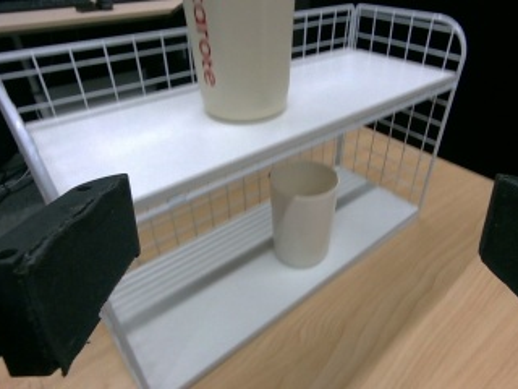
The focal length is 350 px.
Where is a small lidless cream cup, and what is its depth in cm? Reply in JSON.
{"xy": [303, 213], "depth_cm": 34.6}
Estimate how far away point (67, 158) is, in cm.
23.9
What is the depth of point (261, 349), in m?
0.335
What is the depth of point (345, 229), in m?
0.454
